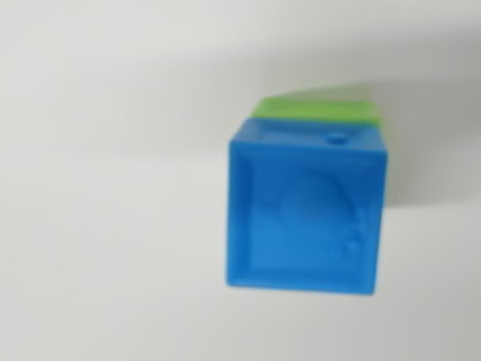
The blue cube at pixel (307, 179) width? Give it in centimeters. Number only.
5.3
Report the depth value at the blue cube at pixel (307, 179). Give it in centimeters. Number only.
23.2
